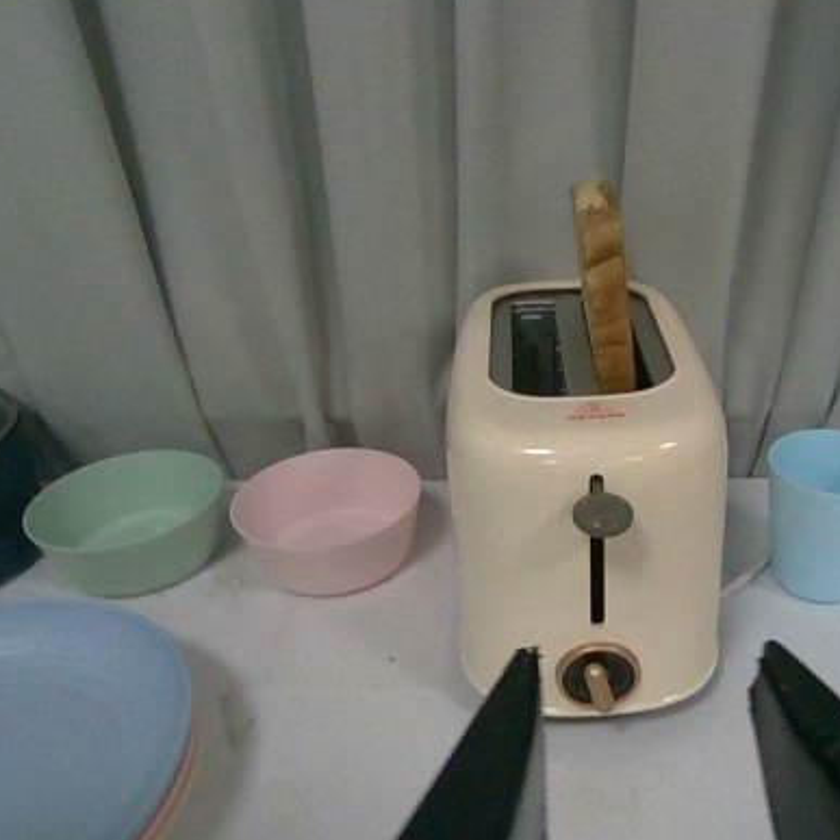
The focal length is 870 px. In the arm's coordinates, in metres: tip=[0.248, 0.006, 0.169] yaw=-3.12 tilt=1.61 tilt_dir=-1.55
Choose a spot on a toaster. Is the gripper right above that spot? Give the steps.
Toaster: pixel (587, 506)
Going straight down, the gripper lands: below the picture
Error right in the picture ≈ 0.007 m
Error up in the picture ≈ 0.218 m
Picture right, in the arm's axes = (cos(yaw), sin(yaw)) = (cos(-3.12), sin(-3.12)) = (-1.000, -0.022)
Picture up, in the arm's axes = (-sin(yaw), cos(yaw)) = (0.022, -1.000)
Move = error right · picture right + error up · picture up = 0.007 · (-1.000, -0.022) + 0.218 · (0.022, -1.000) = (-0.002, -0.218) m
Goal = tip + move = (0.248, 0.006) + (-0.002, -0.218) = (0.246, -0.212) m
Distance to move = √((-0.002)² + (-0.218)²) = 0.218 m
Lined up (within 0.02 m)? 0.218 ≥ 0.02, so no
